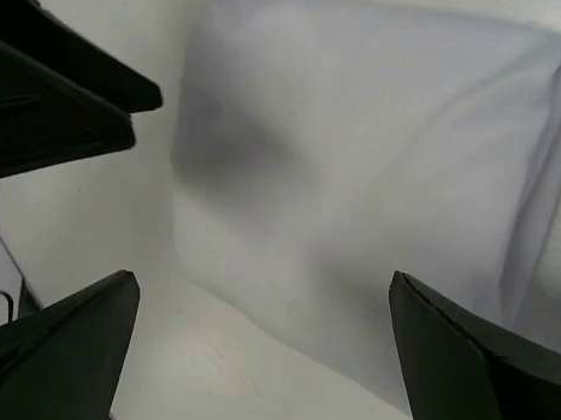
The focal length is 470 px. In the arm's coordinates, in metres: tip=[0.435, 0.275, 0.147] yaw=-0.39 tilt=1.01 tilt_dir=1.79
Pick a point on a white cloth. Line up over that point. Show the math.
White cloth: at (361, 142)
Where the gripper would land: (435, 240)
Gap right in the image ≈ -0.045 m
Gap up in the image ≈ 0.051 m
Image right, in the arm's axes = (cos(yaw), sin(yaw)) = (cos(-0.39), sin(-0.39)) = (0.925, -0.380)
Image up, in the arm's axes = (-sin(yaw), cos(yaw)) = (0.380, 0.925)
Move = gap right * image right + gap up * image up = -0.045 * (0.925, -0.380) + 0.051 * (0.380, 0.925) = (-0.022, 0.064) m
Target = tip + move = (0.435, 0.275) + (-0.022, 0.064) = (0.413, 0.339) m
Length of the move = sqrt((-0.022)^2 + 0.064^2) = 0.068 m
Already lined up (within 0.02 m)? 0.068 >= 0.02, so no
